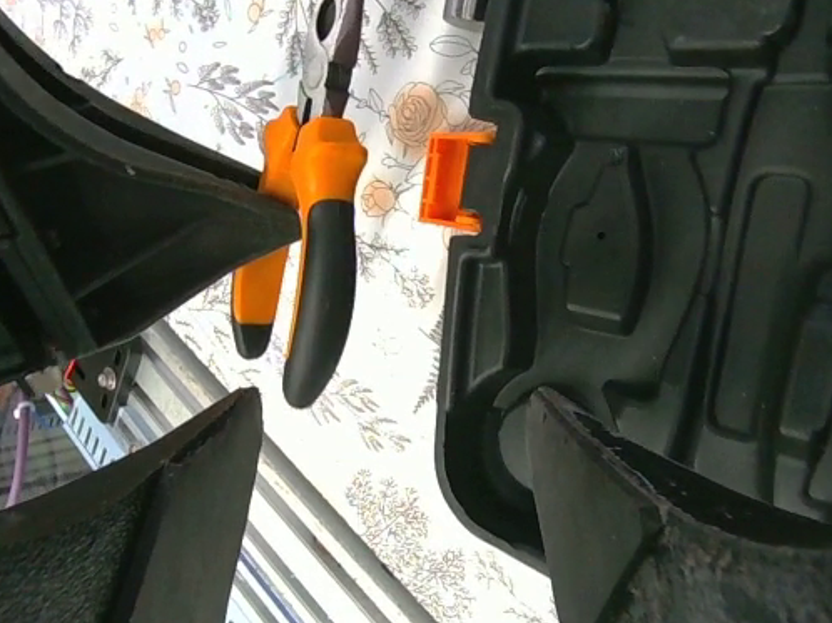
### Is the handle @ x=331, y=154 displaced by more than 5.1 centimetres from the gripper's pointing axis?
Nope.

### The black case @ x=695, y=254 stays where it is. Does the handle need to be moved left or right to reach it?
Right.

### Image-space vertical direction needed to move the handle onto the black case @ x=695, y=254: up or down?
Down.

